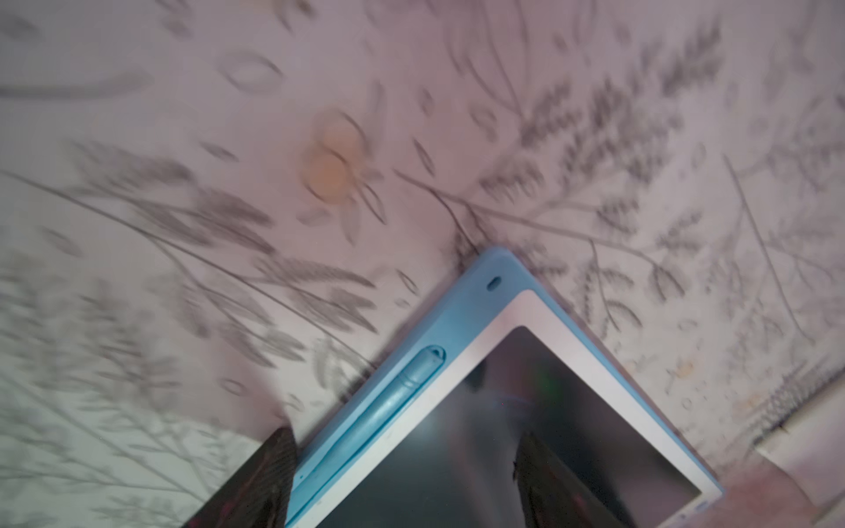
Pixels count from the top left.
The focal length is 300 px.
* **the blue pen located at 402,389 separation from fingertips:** 2 centimeters
